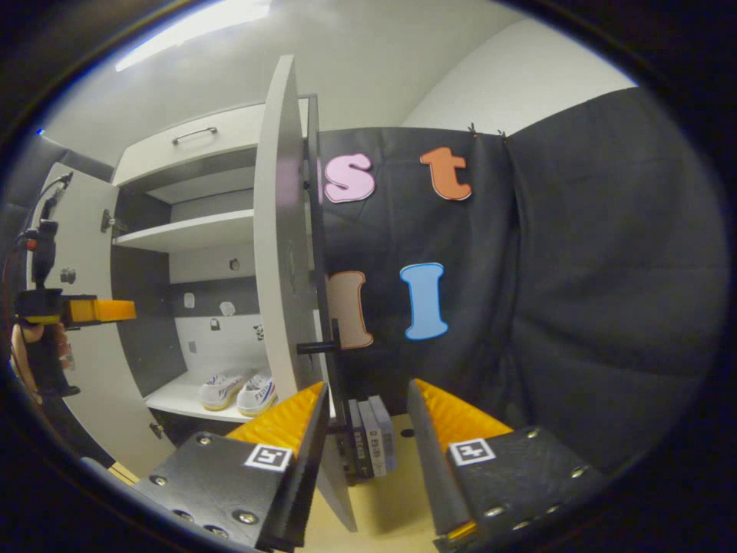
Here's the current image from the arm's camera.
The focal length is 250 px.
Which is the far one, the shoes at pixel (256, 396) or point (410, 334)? point (410, 334)
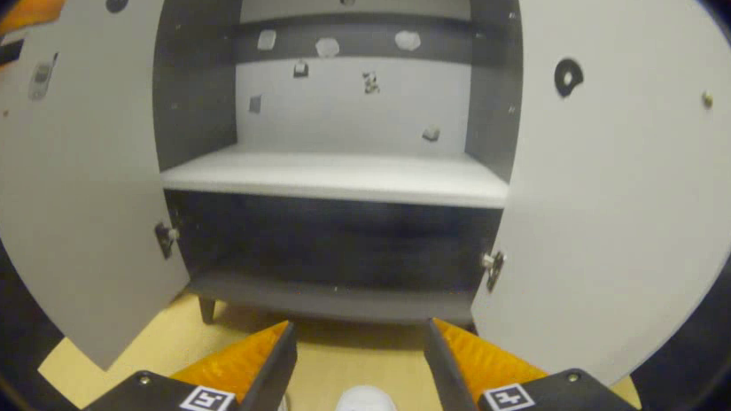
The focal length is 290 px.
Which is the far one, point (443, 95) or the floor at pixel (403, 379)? point (443, 95)
